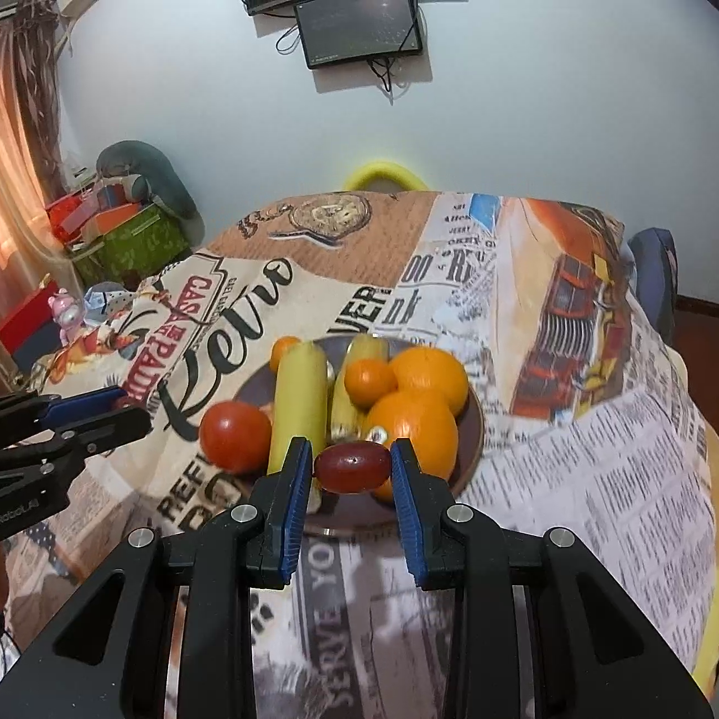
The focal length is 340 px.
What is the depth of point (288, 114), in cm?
101.3
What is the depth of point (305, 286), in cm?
41.9
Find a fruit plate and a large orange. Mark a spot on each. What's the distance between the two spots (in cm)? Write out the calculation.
Fruit plate: pixel (343, 515), depth ≈ 19.3 cm
Large orange: pixel (417, 415), depth ≈ 17.7 cm
Difference across the image ≈ 7.5 cm
Depth difference = 19.3 - 17.7 = 1.6 cm
Total distance = √(difference across the image² + depth difference²) = √(7.5² + 1.6²) = 7.7 cm
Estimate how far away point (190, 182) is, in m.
1.29
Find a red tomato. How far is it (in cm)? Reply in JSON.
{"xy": [235, 430], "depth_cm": 19.6}
